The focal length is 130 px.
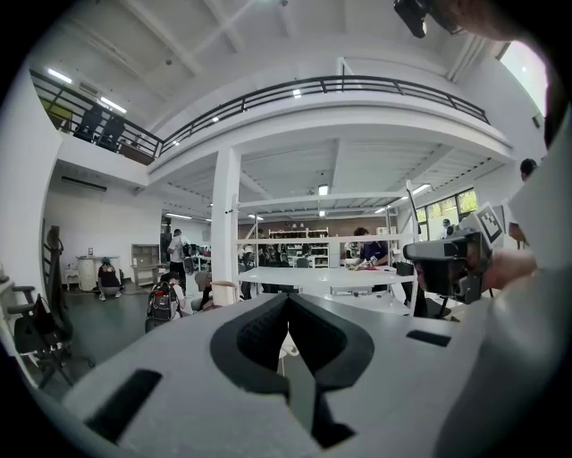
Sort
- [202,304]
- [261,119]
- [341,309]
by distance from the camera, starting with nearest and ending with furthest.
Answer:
1. [341,309]
2. [261,119]
3. [202,304]

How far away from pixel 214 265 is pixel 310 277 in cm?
109.3

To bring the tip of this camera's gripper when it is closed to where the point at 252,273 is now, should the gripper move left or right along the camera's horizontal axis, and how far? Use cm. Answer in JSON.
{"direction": "left", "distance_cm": 41.6}

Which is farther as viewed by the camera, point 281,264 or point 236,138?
point 281,264

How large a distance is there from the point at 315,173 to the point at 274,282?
2.489 m

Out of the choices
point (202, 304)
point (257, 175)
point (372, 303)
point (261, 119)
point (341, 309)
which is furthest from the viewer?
point (257, 175)

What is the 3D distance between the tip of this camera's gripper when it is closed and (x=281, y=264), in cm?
199.1

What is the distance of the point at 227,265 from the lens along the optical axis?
4.695 ft

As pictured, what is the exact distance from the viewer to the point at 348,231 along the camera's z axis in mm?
4912

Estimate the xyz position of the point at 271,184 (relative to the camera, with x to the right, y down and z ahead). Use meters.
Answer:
(-0.359, -1.134, 3.480)

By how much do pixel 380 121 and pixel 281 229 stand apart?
4.417m

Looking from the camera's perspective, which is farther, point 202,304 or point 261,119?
point 202,304

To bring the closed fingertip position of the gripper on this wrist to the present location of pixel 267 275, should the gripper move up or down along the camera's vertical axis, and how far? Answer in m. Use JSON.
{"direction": "down", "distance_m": 0.517}

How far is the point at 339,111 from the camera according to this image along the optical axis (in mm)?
1203

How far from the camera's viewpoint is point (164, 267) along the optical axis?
11.077 feet

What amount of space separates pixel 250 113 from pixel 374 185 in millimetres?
3521

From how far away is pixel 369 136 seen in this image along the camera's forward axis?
4.336ft

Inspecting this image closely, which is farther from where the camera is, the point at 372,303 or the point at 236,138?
the point at 236,138

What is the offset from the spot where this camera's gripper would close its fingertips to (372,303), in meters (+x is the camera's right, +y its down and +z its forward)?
(1.011, 0.839, 1.172)

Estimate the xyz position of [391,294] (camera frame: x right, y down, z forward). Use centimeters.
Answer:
(140.4, 88.6, 137.8)

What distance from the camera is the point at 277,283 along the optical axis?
1343mm

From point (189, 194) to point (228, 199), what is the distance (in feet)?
10.137

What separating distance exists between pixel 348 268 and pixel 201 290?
1963 millimetres

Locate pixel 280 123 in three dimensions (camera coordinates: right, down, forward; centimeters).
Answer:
(-5.4, -124.1, 138.2)

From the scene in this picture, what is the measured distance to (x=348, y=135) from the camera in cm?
136.4

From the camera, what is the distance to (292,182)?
10.914 feet

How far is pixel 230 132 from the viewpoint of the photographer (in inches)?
62.12
